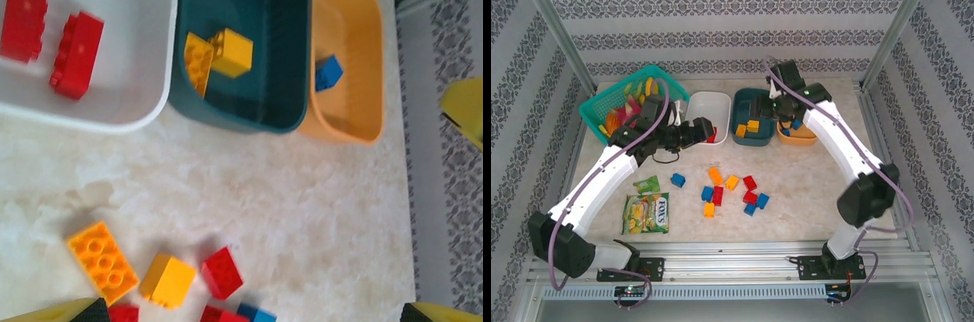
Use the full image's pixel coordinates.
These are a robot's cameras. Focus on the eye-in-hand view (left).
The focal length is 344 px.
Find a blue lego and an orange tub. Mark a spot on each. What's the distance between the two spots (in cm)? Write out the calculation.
Blue lego: at (328, 71), depth: about 47.3 cm
Orange tub: at (353, 59), depth: about 54.5 cm
Offset in the image plane: about 7.3 cm
Depth offset = 54.5 - 47.3 = 7.2 cm
Total distance = sqrt(offset in the image plane^2 + depth offset^2) = sqrt(7.3^2 + 7.2^2) = 10.3 cm
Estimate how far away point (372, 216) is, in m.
0.588
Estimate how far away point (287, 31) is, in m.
0.423
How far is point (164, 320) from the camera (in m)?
0.335
